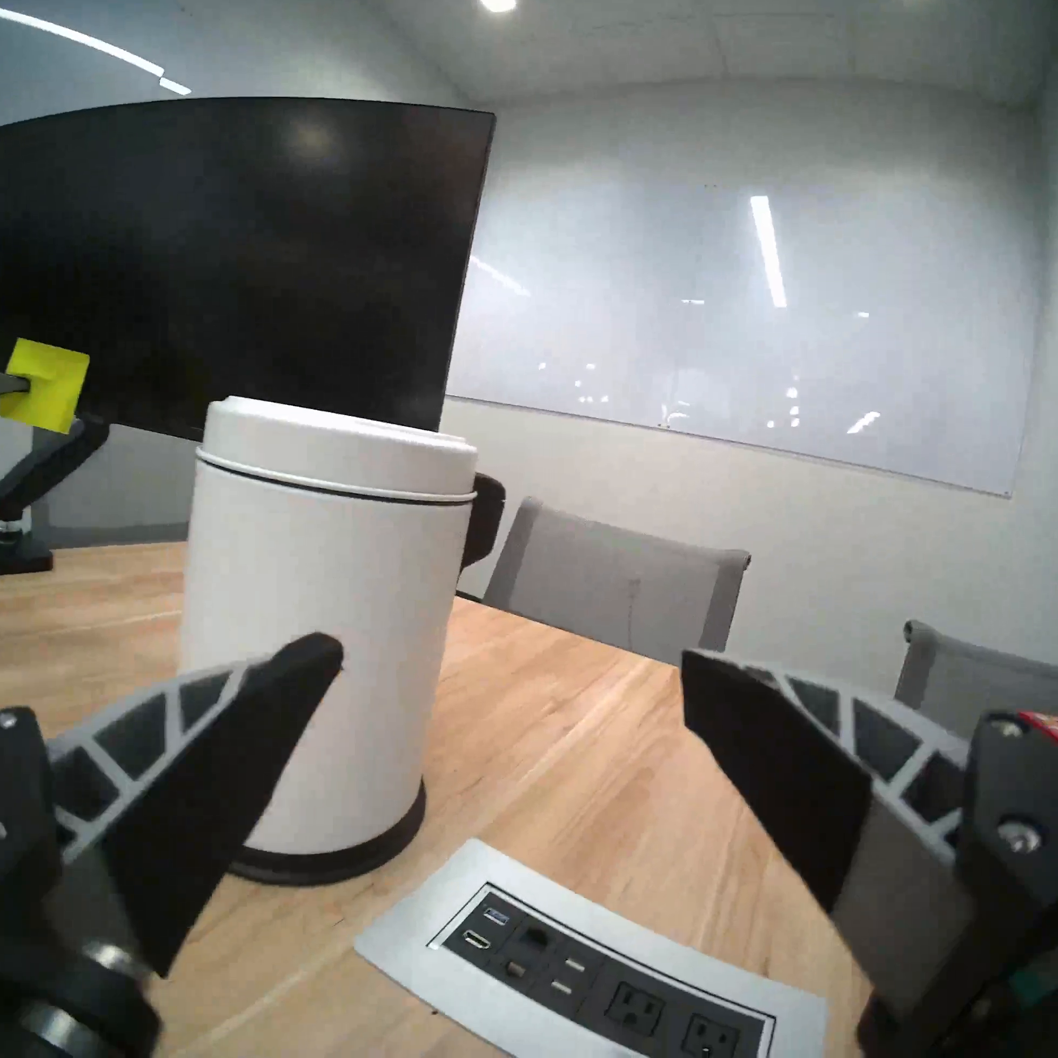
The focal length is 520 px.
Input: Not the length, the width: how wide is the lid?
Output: 3.7 cm
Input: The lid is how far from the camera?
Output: 24.8 cm
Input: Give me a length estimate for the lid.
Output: 14.8 cm
